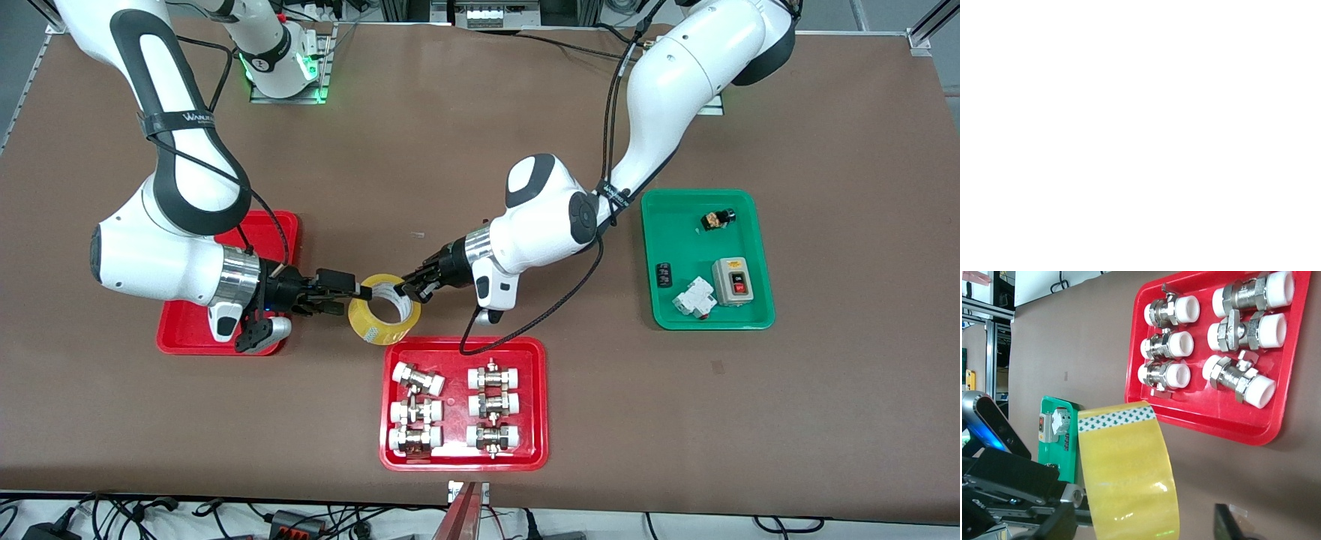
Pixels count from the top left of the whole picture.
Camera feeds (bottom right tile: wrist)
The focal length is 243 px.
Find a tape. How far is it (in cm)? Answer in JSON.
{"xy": [1130, 483], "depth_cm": 14.3}
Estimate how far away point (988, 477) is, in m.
0.213
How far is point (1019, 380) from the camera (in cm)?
115.8
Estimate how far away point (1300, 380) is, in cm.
31.4
